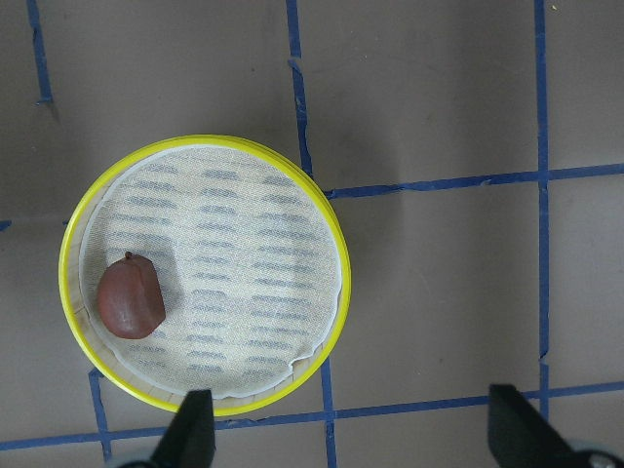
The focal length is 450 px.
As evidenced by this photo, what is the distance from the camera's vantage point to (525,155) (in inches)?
17.82

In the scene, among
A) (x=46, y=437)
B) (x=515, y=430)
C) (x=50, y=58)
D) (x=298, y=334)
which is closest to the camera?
(x=515, y=430)

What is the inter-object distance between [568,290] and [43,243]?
54.4cm

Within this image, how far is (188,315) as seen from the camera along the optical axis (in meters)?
0.381

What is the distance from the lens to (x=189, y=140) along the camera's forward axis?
334 mm

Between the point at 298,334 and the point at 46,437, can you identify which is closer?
the point at 298,334

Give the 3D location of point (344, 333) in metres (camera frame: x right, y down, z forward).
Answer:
(0.032, 0.105, 0.478)

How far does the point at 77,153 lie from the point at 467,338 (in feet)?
1.442

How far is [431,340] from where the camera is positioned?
0.481 m

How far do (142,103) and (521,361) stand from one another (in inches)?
18.53

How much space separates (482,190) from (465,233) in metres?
0.046

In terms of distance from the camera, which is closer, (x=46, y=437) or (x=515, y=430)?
(x=515, y=430)

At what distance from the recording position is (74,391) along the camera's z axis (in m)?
0.483

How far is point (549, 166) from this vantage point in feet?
1.492

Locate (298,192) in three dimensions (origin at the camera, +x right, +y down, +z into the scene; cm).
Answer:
(-1.2, -3.3, 36.5)

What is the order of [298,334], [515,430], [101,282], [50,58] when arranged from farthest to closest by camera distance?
[50,58] → [298,334] → [101,282] → [515,430]

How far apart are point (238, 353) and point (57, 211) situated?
0.238 meters

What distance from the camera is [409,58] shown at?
0.435 meters

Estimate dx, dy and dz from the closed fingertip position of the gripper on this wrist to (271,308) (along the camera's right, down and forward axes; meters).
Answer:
(-0.047, 0.005, 0.220)

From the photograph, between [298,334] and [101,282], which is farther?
[298,334]

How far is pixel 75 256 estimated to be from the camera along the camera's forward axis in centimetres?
35.6

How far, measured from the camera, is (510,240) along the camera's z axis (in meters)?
0.466

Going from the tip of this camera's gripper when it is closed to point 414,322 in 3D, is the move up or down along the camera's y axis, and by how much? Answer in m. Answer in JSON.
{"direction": "down", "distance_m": 0.035}

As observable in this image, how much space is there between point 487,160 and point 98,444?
0.510m

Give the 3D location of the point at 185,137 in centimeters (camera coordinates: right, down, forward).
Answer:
(-9.4, -7.1, 33.3)

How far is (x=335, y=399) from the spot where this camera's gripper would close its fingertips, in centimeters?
35.0

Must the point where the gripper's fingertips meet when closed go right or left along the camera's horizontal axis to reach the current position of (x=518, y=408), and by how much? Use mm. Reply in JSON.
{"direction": "right", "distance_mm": 46}
